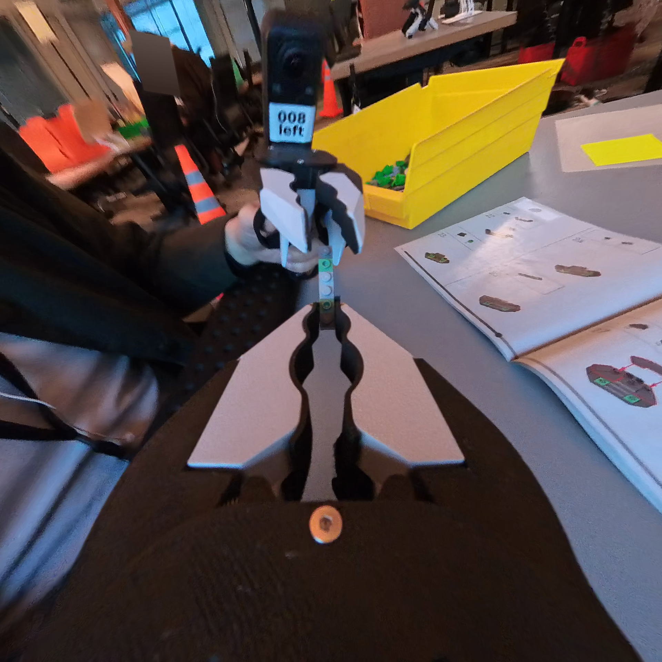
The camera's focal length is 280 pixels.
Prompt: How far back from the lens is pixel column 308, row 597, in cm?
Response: It's roughly 4.2 cm from the lens.

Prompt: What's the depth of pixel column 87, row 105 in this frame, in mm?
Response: About 2087 mm from the camera.

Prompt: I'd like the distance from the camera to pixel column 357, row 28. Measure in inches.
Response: I'd say 156.4 in.

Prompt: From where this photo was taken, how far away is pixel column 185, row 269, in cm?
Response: It's about 33.9 cm away.

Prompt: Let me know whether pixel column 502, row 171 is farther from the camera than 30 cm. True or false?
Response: True

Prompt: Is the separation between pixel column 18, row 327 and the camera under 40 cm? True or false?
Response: True

